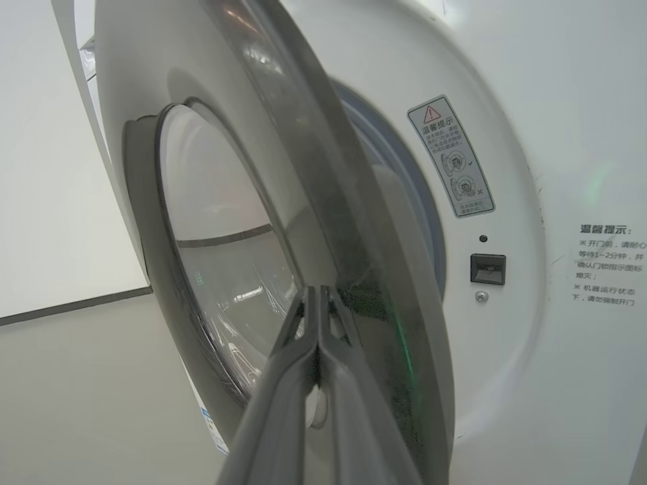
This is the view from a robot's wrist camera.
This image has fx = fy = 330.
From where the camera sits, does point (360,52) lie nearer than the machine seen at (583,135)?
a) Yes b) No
b
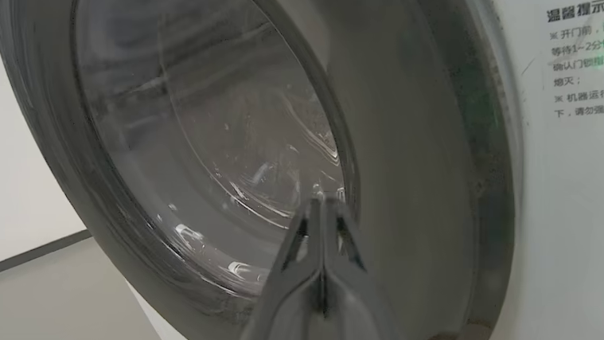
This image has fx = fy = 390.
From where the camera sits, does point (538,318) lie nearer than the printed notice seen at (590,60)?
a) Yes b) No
b
